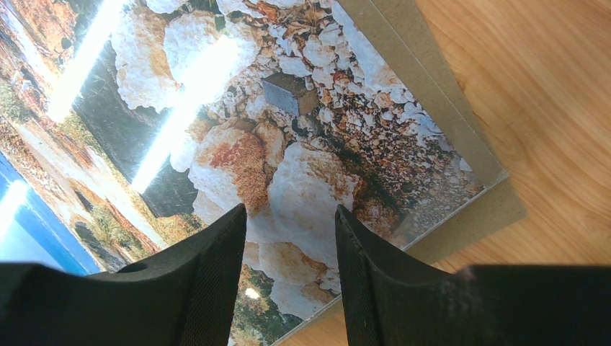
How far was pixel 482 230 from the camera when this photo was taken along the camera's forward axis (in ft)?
0.492

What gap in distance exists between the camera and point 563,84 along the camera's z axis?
13.3 cm

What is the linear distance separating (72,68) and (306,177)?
12.6cm

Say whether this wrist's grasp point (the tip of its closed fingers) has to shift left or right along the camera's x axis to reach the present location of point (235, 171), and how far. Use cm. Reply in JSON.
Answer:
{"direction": "left", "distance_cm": 2.7}

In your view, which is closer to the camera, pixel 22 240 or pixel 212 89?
pixel 212 89

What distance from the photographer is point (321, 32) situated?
137mm

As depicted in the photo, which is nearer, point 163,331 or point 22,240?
point 163,331

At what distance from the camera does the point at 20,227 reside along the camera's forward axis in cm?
17.1

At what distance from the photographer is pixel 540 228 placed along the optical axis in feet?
0.483

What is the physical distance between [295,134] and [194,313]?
91 millimetres

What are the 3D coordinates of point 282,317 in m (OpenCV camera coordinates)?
(-0.011, 0.080, 0.168)

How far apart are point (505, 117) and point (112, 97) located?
0.608 feet

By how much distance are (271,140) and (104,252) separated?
114 mm

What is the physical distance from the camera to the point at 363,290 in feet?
0.260

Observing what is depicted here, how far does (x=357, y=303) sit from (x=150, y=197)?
0.122 m

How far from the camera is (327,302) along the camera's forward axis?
0.164 metres

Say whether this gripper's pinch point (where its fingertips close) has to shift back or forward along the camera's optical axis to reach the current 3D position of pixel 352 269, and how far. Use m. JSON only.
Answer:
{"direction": "back", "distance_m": 0.053}

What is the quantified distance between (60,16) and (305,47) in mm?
117

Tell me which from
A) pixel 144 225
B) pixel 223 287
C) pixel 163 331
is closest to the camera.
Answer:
pixel 163 331

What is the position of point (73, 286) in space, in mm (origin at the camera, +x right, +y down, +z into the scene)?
(-31, 15, 41)

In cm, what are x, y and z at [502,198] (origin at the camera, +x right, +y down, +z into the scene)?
(9.5, 1.3, 14.6)

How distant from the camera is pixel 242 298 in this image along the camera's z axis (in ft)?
0.550

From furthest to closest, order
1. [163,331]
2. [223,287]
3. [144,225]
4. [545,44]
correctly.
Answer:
[144,225] → [545,44] → [223,287] → [163,331]

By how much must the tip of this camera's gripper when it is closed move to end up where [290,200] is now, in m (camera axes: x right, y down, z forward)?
(0.000, -0.005, 0.005)

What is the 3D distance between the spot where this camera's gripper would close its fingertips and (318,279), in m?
0.041

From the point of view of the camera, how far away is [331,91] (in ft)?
0.465

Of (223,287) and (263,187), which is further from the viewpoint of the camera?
(263,187)
